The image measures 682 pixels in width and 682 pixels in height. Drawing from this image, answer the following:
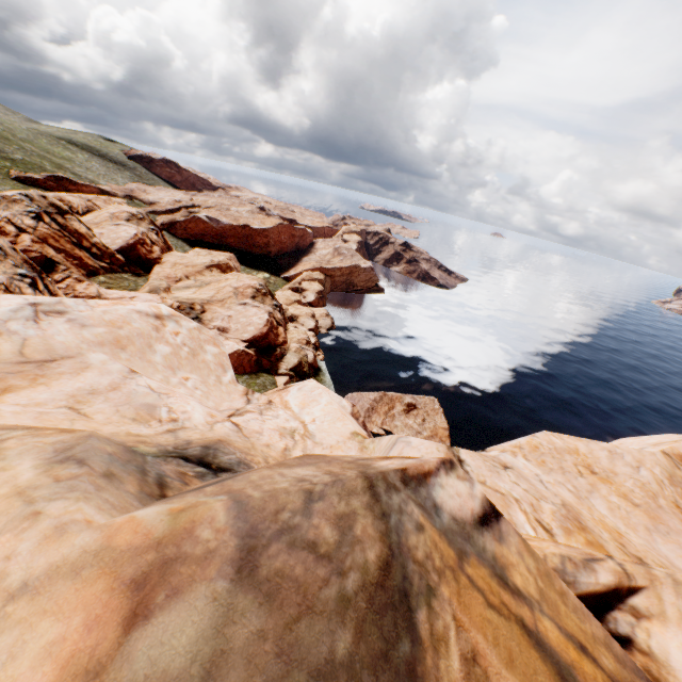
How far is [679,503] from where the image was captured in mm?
12141

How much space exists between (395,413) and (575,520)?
35.4 metres

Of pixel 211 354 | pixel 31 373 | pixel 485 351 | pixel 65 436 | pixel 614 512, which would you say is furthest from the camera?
pixel 485 351

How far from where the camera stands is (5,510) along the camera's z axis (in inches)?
143

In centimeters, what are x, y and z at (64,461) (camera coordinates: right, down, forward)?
(-381, 167, 470)

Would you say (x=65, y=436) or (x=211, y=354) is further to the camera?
(x=211, y=354)

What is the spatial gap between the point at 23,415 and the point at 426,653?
902 cm

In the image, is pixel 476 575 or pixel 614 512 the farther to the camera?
pixel 614 512

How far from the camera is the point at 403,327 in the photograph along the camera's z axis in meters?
72.8

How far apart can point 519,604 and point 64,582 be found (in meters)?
4.62

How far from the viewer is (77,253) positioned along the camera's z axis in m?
41.9

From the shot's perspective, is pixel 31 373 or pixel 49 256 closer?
pixel 31 373

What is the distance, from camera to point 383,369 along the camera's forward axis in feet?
182

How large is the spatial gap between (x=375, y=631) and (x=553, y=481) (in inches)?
457

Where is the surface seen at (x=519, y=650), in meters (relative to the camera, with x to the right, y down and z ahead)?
(1.74, 3.01, 3.32)

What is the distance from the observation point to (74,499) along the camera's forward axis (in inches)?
154

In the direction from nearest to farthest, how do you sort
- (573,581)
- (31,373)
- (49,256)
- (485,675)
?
(485,675) → (573,581) → (31,373) → (49,256)

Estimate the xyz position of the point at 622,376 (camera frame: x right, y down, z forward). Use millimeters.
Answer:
(62302, 7891, 75375)

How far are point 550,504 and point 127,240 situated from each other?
57.3m

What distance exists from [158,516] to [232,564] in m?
1.03

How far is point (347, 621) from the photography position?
2.96 m

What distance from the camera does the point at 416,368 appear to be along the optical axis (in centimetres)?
5819

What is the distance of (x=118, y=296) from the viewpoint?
40.1 metres
